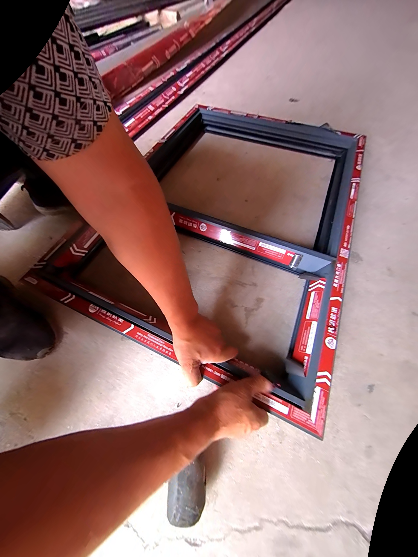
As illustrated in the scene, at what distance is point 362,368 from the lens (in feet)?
1.306

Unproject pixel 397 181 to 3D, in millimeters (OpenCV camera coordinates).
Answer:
(679, -349, 645)

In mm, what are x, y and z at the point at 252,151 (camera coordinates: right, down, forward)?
(187, -546, 768)

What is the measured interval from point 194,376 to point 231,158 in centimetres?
80.8

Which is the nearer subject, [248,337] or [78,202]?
[78,202]

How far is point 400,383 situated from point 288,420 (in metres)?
0.284

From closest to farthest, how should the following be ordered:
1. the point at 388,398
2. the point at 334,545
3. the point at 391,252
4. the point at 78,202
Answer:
1. the point at 78,202
2. the point at 334,545
3. the point at 388,398
4. the point at 391,252

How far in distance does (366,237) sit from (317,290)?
0.316 m

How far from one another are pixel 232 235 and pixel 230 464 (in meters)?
0.494

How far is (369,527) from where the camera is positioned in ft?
0.957

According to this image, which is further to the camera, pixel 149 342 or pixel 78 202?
pixel 149 342

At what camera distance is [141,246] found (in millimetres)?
228

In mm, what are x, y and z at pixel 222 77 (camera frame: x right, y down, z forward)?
(76, -1145, 1019)

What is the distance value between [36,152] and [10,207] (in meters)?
0.736

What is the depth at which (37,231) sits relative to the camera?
587mm

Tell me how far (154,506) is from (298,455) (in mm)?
270

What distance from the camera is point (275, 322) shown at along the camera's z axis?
44.9 centimetres

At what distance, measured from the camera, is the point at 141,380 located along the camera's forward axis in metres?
0.397

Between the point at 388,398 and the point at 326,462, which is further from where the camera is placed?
the point at 388,398

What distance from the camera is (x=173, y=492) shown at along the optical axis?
27.5 cm

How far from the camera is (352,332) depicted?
1.416 feet

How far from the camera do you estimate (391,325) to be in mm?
438

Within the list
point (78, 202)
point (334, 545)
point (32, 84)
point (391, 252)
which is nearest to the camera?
point (32, 84)
